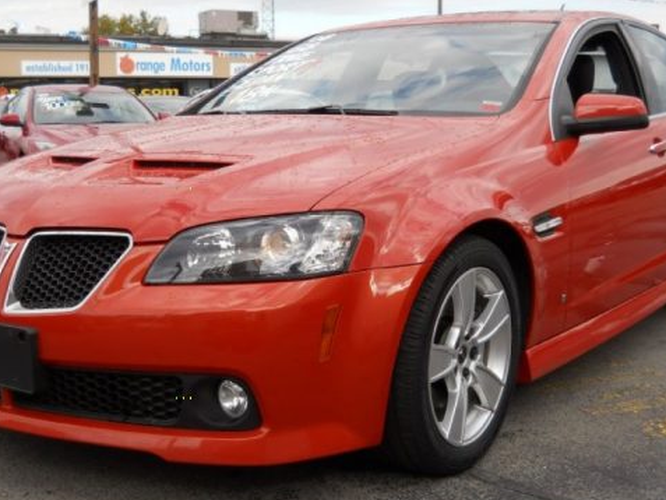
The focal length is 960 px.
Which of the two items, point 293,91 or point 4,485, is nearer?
point 4,485

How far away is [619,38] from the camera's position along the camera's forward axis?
13.9 feet

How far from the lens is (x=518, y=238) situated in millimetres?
3087

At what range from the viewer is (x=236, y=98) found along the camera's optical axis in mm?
4145

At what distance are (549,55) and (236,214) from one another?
1.66 m

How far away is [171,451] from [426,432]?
0.71 m

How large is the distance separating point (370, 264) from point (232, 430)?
571 mm

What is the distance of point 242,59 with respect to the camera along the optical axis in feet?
136

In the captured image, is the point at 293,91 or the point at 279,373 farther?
the point at 293,91

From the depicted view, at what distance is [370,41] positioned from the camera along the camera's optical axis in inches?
162

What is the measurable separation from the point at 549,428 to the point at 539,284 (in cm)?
51

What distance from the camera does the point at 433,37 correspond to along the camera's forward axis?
13.0 feet

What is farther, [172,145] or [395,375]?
[172,145]

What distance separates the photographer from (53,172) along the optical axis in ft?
10.1

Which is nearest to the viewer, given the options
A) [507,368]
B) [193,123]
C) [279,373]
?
[279,373]

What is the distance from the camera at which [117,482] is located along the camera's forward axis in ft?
9.11

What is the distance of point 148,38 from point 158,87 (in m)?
5.03

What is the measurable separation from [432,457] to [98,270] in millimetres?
1072

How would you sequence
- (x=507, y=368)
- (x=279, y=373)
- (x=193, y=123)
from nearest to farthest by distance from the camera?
(x=279, y=373) < (x=507, y=368) < (x=193, y=123)

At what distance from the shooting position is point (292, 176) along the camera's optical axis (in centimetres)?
273

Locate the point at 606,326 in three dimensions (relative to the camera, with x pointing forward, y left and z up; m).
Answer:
(3.72, -1.06, -0.30)

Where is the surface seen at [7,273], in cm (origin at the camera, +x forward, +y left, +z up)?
(268, 91, -6)

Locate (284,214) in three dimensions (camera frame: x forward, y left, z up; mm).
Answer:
(2556, 130, 95)
